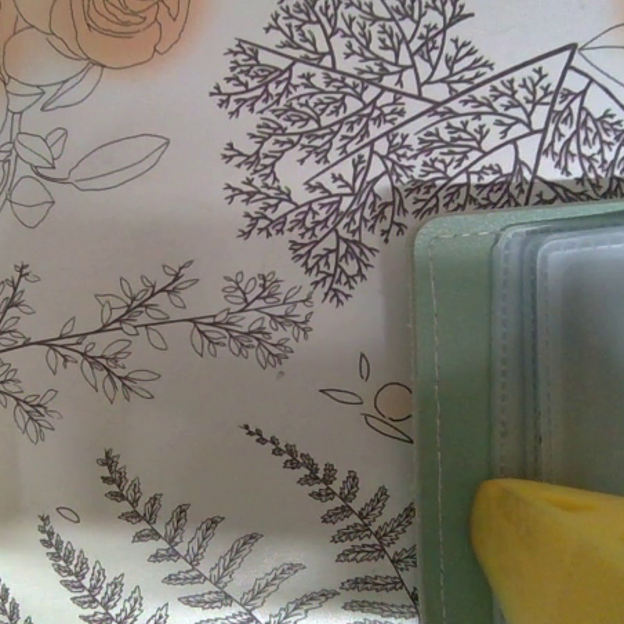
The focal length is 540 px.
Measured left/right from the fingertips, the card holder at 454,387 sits 4 cm right.
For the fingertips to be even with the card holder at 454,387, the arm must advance 1 cm.
